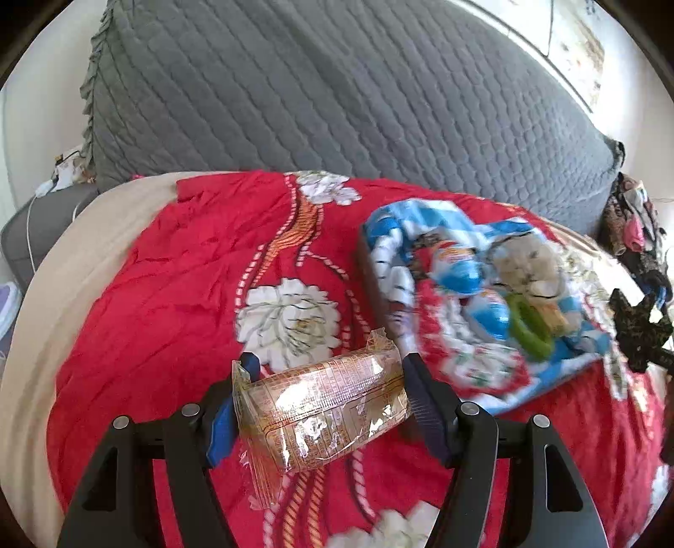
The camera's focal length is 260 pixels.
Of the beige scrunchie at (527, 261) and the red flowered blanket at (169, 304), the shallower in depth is the red flowered blanket.
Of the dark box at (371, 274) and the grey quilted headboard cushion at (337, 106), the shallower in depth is the dark box.
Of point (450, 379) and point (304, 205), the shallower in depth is point (450, 379).
